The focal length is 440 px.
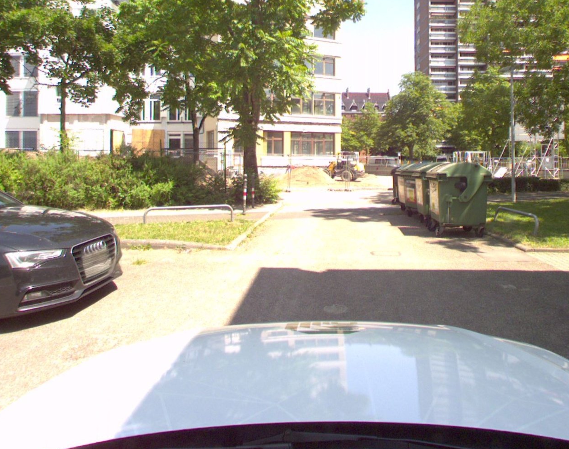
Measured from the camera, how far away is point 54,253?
14.2 ft

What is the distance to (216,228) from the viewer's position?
912 cm

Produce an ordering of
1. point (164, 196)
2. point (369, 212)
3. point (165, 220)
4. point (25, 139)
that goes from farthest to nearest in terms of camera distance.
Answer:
1. point (25, 139)
2. point (164, 196)
3. point (369, 212)
4. point (165, 220)

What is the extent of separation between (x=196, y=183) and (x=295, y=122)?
3067 centimetres

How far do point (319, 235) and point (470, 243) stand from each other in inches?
111

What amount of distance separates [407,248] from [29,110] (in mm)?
51532

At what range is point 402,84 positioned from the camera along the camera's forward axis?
176ft

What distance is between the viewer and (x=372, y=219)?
11.4m

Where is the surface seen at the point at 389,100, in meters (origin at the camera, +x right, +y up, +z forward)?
(13.90, 16.14, 55.86)

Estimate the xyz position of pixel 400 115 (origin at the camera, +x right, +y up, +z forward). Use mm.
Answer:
(14594, 13429, 52983)

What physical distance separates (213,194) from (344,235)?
7.75 m

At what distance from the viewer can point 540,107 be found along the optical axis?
1650 centimetres

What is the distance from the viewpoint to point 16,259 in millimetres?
3912

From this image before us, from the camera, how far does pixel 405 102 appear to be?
56.7 metres

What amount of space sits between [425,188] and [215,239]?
15.9 feet

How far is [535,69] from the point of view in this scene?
20743 millimetres

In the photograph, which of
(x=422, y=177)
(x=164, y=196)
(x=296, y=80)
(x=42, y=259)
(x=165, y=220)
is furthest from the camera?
(x=164, y=196)

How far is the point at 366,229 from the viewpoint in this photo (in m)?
9.59

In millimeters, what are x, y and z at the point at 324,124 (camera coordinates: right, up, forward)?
(4214, 10289, 45069)

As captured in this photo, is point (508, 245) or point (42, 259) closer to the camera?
point (42, 259)

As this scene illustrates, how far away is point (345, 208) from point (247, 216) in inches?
156

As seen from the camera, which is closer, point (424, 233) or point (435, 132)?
point (424, 233)

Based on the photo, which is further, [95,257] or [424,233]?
[424,233]
